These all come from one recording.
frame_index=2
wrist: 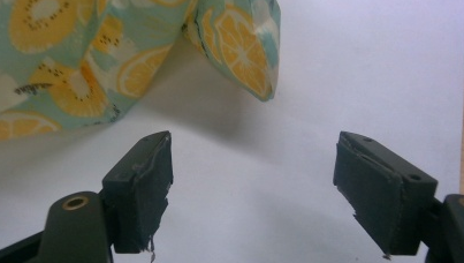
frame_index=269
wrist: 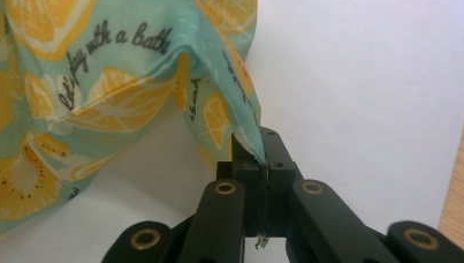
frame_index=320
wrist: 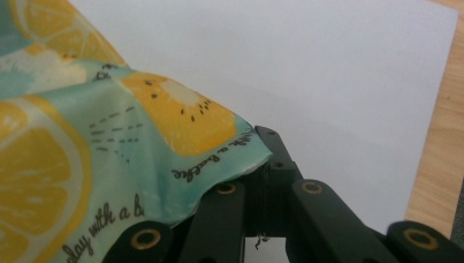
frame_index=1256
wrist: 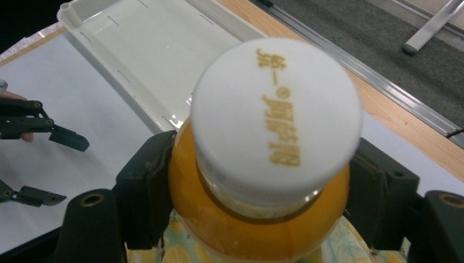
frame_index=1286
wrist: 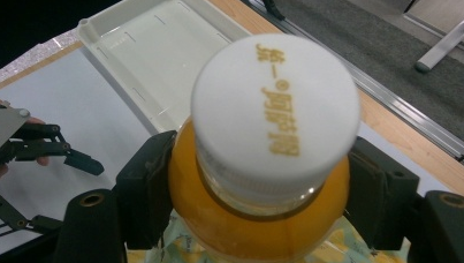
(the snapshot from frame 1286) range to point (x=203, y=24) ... 17.8 inches.
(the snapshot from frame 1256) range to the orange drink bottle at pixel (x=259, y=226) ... 2.7 inches.
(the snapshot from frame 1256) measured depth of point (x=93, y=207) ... 2.5 inches.
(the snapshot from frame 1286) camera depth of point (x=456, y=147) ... 40.6 inches.
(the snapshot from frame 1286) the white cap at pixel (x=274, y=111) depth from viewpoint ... 1.9 inches.
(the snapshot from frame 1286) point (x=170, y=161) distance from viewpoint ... 3.3 inches.
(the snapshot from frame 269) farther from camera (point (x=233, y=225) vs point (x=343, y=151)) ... Point (x=343, y=151).
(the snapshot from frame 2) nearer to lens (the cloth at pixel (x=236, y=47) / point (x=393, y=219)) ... Point (x=393, y=219).
